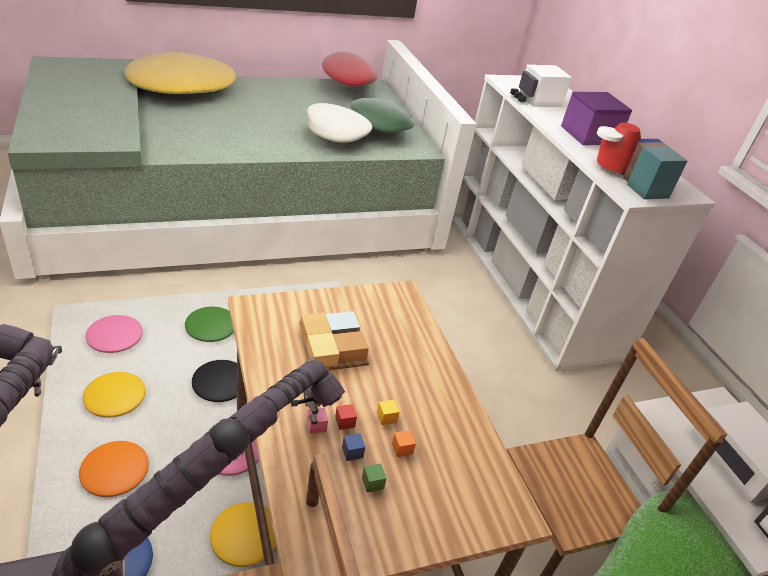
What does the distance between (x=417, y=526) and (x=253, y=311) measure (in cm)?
103.1

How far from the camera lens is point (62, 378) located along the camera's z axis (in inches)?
117.14

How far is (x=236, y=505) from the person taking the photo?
8.446 feet

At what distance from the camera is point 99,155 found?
3.181 meters

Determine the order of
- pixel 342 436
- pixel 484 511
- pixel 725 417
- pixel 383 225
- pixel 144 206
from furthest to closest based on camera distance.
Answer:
pixel 383 225 → pixel 144 206 → pixel 725 417 → pixel 342 436 → pixel 484 511

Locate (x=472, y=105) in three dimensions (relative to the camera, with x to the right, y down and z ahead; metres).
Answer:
(0.773, -1.595, 5.521)

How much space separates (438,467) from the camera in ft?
6.471

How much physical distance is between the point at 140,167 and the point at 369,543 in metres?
2.400

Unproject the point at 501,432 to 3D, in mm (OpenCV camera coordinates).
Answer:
(583, 717, 3135)

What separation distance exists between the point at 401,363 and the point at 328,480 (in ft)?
2.407

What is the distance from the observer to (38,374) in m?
1.412

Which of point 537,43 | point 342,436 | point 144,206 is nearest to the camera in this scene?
point 342,436

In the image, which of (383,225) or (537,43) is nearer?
(383,225)

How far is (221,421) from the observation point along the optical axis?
1.477 m

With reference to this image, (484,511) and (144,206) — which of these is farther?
(144,206)

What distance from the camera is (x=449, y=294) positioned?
3.940m

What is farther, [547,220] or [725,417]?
[547,220]

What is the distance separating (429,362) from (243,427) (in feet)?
3.221

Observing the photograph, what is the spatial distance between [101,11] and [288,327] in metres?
3.087

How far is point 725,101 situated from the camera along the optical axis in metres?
3.506

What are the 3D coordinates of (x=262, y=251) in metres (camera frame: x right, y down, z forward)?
(-0.734, -0.220, 3.816)

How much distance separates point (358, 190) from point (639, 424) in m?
2.155

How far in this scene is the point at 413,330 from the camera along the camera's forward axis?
2454 mm
